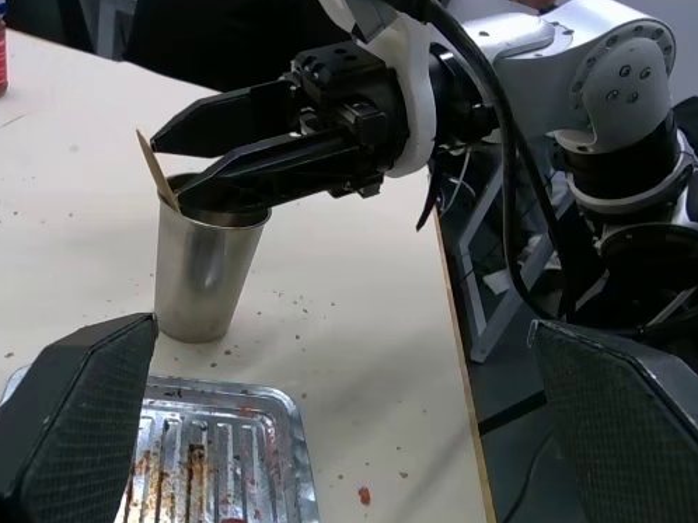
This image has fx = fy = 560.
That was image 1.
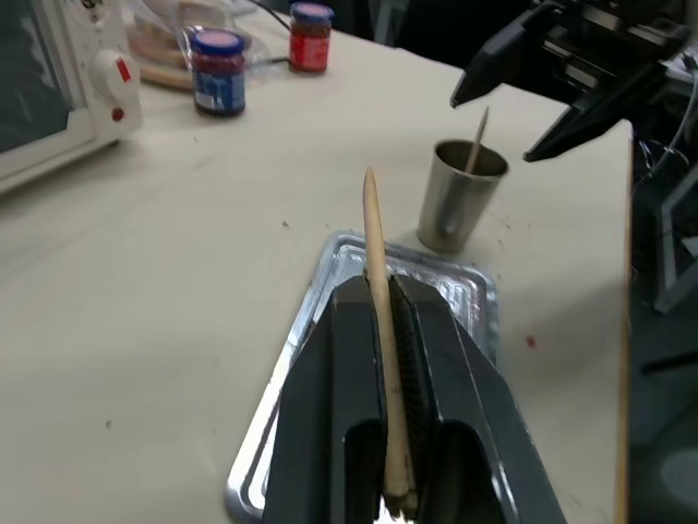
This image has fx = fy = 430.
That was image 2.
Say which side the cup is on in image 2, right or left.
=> right
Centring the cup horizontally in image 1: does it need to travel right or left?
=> right
